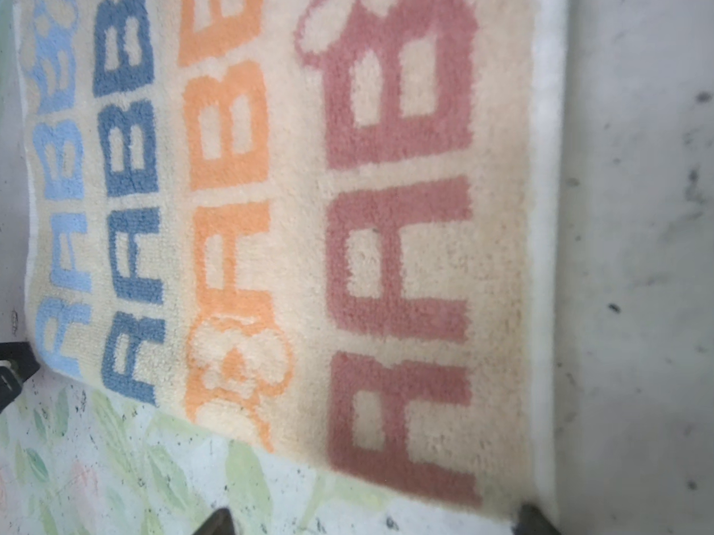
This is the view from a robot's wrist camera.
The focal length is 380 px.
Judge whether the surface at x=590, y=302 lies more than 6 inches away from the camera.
No
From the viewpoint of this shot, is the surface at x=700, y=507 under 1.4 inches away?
No
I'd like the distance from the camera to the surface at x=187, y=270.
Around 5.7 inches.
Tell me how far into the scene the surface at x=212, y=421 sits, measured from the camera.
Close to 5.7 inches.
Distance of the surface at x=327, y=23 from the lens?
It's 4.2 inches away.
